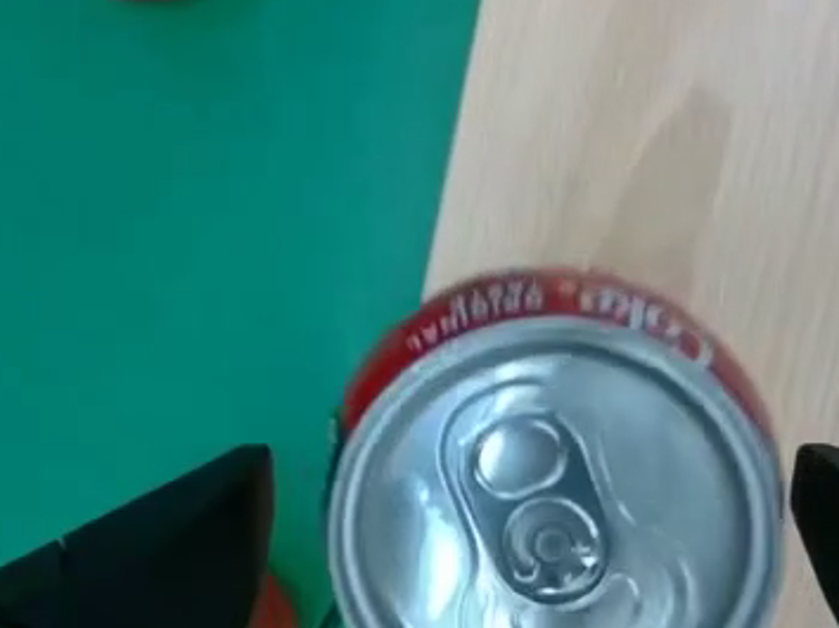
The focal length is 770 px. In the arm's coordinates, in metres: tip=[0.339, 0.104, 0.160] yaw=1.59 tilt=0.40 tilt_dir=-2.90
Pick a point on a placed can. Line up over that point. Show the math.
Placed can: pixel (555, 517)
Where the gripper would land: (535, 479)
Offset right in the picture ≈ 0.003 m
Offset up in the picture ≈ -0.002 m
Picture right, in the arm's axes = (cos(yaw), sin(yaw)) = (cos(1.59), sin(1.59)) = (-0.019, 1.000)
Picture up, in the arm's axes = (-sin(yaw), cos(yaw)) = (-1.000, -0.019)
Move = offset right × picture right + offset up × picture up = 0.003 × (-0.019, 1.000) + (-0.002) × (-1.000, -0.019) = (0.002, 0.003) m
Goal = tip + move = (0.339, 0.104) + (0.002, 0.003) = (0.341, 0.107) m
Length of the move = √(0.002² + 0.003²) = 0.004 m
Lined up to begin with (within 0.02 m)? 0.004 < 0.02, so yes
